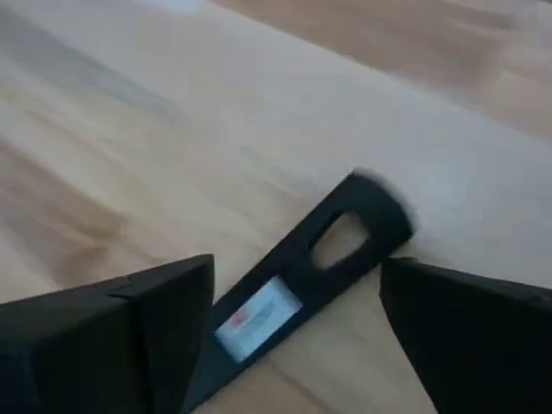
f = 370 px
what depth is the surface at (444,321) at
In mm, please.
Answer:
81 mm.
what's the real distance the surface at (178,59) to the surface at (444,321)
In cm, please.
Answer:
13.4 cm.
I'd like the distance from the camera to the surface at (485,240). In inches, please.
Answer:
4.2 in.
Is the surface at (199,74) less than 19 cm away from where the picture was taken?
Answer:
Yep.
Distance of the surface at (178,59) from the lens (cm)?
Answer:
15.1 cm.
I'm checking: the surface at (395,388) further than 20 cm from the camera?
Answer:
Nope.
